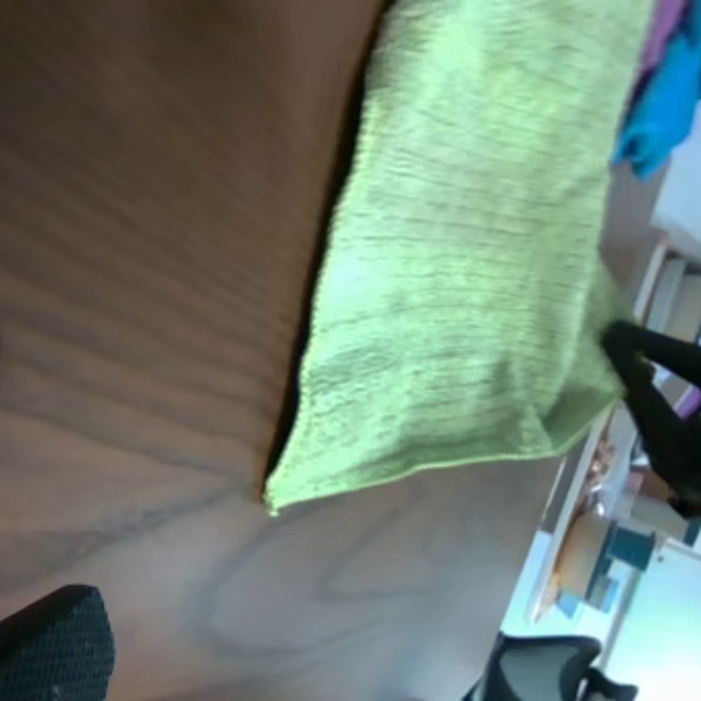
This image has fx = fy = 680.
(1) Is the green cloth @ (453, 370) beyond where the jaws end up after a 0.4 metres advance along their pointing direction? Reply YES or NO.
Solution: NO
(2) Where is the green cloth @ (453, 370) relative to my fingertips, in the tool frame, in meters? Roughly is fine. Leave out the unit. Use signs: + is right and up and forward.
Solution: [+0.02, -0.07, +0.22]
